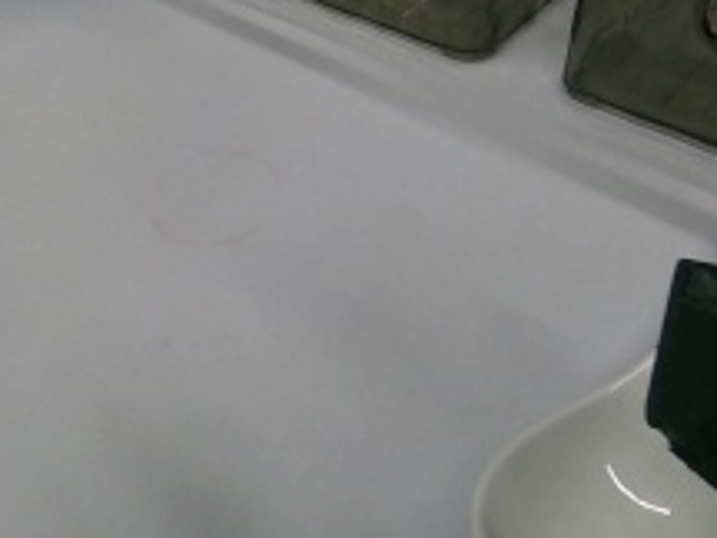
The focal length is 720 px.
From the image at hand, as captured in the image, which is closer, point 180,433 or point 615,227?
point 180,433

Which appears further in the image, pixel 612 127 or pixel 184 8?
pixel 184 8

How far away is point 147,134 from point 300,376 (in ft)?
0.352

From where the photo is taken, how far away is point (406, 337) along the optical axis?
178 mm

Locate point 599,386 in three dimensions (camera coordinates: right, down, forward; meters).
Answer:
(0.051, 0.025, 0.169)

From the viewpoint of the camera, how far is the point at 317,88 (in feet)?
0.793

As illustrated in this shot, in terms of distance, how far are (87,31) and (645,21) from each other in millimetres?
200

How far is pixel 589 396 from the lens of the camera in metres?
0.161

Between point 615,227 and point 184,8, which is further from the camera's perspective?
point 184,8

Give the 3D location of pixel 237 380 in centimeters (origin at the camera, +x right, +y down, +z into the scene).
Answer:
(-2.9, 2.7, 17.2)

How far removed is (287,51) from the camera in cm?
25.6

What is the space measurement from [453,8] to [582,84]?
4.7 centimetres

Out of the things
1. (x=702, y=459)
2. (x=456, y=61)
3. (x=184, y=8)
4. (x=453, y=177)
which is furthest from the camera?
(x=184, y=8)

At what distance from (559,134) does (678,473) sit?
4.03 inches

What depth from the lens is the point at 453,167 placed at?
21.4 cm

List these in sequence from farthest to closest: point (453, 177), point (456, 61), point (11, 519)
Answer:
point (456, 61) > point (453, 177) > point (11, 519)

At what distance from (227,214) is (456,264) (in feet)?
0.215

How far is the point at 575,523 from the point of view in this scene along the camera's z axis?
15.0 centimetres

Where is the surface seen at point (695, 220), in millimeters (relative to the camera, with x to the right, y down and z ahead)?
(83, -13, 198)

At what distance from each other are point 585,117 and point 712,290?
5.84 inches

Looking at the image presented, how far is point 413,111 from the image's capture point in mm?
230

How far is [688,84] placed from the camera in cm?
20.5

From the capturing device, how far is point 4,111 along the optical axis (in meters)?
0.245
